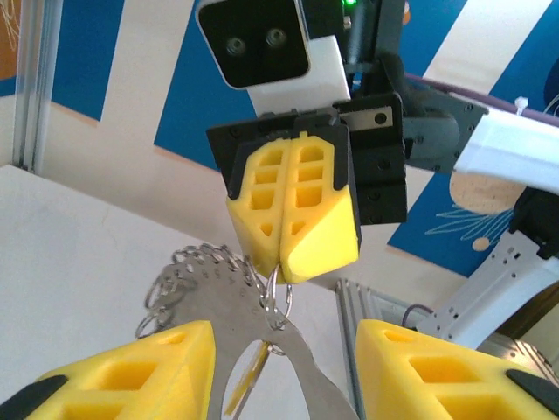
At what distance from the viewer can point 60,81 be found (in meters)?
0.65

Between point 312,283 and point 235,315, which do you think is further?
point 312,283

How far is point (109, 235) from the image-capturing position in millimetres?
606

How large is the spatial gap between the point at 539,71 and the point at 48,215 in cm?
89.1

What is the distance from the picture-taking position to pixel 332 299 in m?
0.72

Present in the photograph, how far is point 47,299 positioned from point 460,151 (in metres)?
0.52

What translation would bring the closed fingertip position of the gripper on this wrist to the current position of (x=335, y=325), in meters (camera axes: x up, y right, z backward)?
(-0.187, 0.105, -0.565)

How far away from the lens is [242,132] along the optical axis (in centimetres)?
17.8

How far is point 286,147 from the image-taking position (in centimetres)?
15.2

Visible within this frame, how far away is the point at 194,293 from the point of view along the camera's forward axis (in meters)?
0.14

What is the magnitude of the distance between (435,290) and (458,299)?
1.285 ft

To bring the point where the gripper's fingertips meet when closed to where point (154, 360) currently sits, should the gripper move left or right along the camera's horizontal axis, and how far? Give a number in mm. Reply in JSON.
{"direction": "left", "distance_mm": 28}

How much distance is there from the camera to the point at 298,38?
0.470 ft

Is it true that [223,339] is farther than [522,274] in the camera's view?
No

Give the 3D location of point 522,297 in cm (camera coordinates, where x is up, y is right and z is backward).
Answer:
(-10.4, 28.9, -40.5)

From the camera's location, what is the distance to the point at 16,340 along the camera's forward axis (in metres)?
0.40

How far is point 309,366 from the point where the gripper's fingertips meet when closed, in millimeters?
29

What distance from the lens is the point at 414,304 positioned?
0.81 m

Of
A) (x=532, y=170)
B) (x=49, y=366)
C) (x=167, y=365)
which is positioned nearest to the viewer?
(x=167, y=365)

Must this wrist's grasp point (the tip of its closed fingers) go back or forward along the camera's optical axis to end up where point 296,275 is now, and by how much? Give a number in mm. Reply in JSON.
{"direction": "forward", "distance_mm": 27}

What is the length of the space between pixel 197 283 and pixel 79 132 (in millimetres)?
688

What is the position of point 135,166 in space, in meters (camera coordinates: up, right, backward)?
(0.089, -0.300, -0.713)

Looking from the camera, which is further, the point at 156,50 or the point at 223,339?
the point at 156,50

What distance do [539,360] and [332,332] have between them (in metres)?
0.62

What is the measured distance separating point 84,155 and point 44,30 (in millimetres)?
230

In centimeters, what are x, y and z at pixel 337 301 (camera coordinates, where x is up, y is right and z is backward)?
(-19.7, 12.3, -73.6)

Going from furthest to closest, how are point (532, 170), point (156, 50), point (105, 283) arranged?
point (156, 50)
point (105, 283)
point (532, 170)
